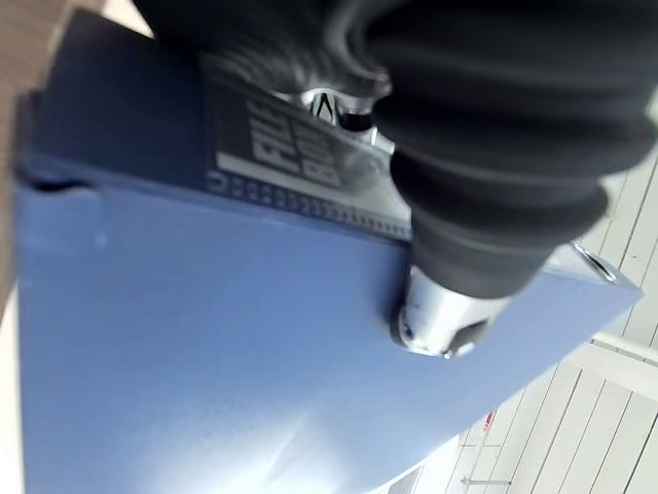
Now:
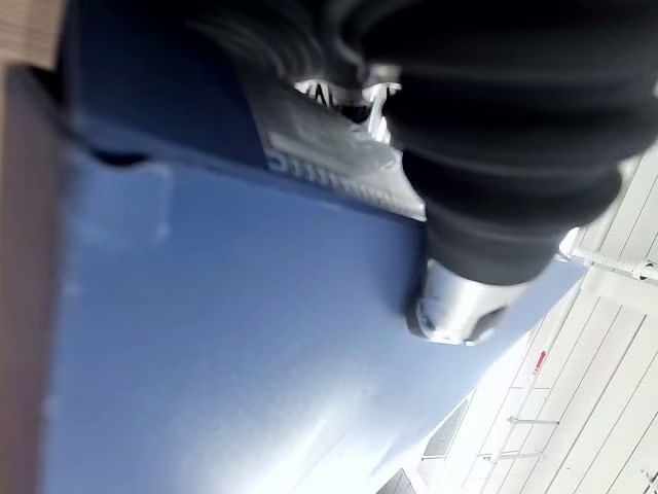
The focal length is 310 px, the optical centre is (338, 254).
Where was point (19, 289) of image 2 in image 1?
out of view
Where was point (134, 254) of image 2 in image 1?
out of view
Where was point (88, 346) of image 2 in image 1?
out of view
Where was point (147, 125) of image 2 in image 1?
on the gripper
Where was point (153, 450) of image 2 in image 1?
out of view
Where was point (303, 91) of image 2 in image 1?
on the gripper
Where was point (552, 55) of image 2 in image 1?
on the gripper
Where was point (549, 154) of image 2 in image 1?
on the gripper
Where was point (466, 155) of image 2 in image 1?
on the gripper
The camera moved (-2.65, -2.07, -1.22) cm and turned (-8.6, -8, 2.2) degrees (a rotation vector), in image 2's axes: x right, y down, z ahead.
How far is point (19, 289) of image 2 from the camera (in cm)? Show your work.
Same point in image 1: out of view, so can't triangulate
Depth by eye ≈ 4.4 cm
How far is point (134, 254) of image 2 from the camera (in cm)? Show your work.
Same point in image 1: out of view, so can't triangulate
Depth by eye ≈ 4.0 cm
